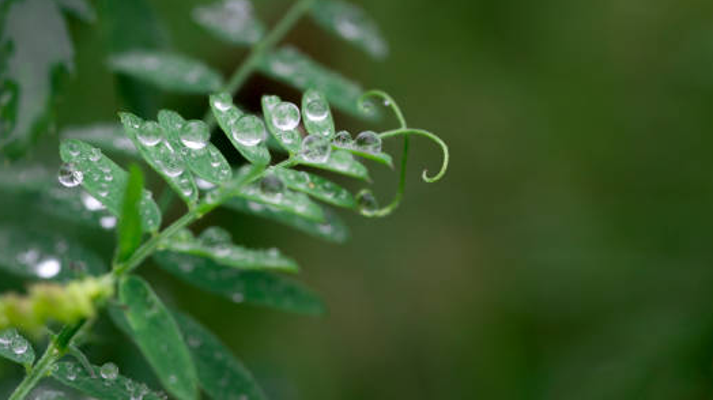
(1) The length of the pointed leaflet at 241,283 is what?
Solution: 2 cm
